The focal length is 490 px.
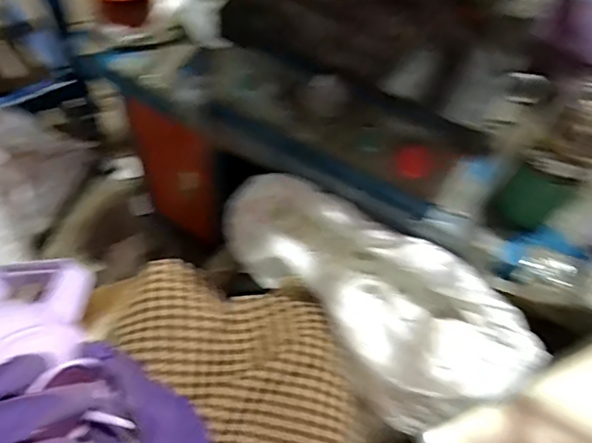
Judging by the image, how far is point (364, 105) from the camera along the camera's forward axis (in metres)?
0.601

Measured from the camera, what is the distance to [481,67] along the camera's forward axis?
1.865 ft

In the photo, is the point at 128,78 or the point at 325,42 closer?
the point at 325,42

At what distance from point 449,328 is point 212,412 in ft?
1.133

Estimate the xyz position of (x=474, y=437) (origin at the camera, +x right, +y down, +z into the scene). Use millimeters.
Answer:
(181, 220, 491)

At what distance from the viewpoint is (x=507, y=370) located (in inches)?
22.20

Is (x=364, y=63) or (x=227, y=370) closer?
(x=227, y=370)

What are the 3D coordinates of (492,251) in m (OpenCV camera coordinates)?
(0.249, 0.040, 0.629)

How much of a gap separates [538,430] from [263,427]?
10.80 inches

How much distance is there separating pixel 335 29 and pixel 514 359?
0.438 metres

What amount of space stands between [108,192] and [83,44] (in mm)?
604

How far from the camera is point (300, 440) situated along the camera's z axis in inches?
18.56

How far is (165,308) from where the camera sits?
493mm

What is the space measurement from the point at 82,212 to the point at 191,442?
1.068 meters

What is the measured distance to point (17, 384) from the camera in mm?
296

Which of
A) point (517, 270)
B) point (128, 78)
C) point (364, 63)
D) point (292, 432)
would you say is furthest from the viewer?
point (128, 78)

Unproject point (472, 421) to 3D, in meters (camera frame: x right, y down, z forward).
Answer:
(0.180, 0.205, 0.494)

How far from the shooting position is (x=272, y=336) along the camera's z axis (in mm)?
535

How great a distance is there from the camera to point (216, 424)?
1.476ft

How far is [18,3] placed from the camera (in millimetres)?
1418

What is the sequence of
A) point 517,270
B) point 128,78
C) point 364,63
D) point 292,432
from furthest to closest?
point 128,78 > point 517,270 > point 364,63 > point 292,432

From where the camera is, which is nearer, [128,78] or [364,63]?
[364,63]

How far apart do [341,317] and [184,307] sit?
0.203 m
